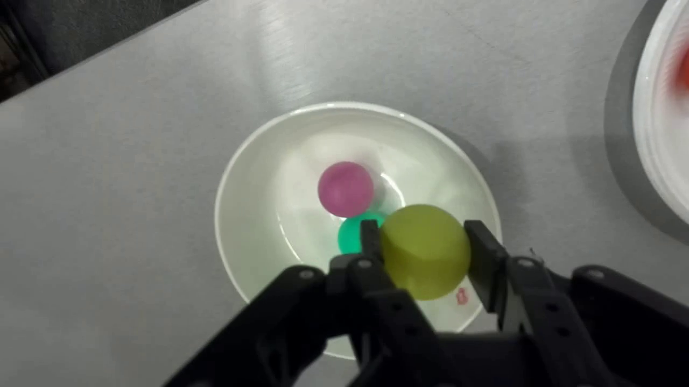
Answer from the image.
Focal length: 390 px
Find a purple ball. Give the pixel, then the depth in centimeters.
345,189, 27.5 cm
Can the camera see the table right now?
Yes
Where in the image can you see the yellow ball?
425,251
Locate a white bowl and estimate the distance from the camera (centimeters).
253,214, 29.2 cm
nearer the camera? the spot at pixel 308,180 or the spot at pixel 644,56
The spot at pixel 644,56
